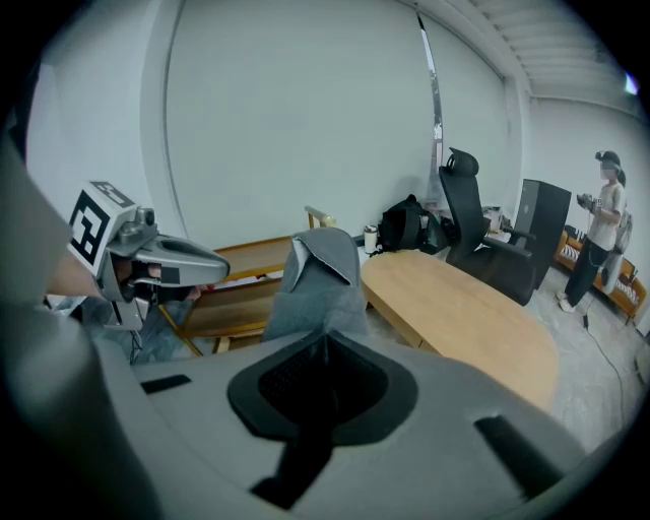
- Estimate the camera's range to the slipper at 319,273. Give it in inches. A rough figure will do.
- 6 inches.
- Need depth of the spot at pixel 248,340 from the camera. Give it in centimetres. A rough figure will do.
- 88 centimetres.
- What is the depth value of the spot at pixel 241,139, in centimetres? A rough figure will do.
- 60 centimetres.
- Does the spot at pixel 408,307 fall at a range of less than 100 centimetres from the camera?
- Yep.
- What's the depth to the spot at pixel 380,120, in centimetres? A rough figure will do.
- 75 centimetres.
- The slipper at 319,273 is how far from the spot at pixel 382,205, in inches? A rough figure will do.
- 40 inches.
